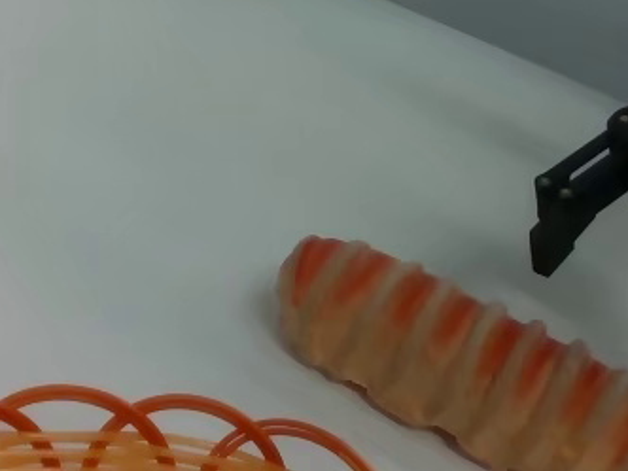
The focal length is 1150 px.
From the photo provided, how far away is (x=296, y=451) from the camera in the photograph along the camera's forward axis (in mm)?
357

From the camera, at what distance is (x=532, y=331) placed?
1.315ft

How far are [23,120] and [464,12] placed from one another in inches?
18.10

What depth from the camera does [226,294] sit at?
42.8cm

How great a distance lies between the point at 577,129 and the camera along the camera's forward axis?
0.744 m

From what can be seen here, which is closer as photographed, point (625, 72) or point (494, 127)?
point (494, 127)

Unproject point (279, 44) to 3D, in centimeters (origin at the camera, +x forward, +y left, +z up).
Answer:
(70.3, 2.1, 11.7)

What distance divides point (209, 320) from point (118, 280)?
0.036 m

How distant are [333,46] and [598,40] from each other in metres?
0.225

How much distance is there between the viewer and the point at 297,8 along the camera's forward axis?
0.785 m

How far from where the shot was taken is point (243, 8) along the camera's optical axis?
0.745 metres

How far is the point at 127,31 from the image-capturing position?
2.088 feet

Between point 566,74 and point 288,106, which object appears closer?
point 288,106

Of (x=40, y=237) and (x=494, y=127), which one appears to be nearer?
(x=40, y=237)

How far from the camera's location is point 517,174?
637 mm

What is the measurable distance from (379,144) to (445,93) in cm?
12.6

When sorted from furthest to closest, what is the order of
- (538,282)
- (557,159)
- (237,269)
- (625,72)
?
(625,72)
(557,159)
(538,282)
(237,269)

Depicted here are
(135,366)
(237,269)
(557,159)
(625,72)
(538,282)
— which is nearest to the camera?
(135,366)

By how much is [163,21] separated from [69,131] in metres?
0.190

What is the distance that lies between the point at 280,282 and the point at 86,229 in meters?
0.082

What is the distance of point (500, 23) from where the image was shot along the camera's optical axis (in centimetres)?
86.6

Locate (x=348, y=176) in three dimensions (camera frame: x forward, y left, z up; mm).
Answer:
(560, -17, 28)

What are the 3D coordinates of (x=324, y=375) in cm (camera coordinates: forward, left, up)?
(40.4, -0.3, -4.8)
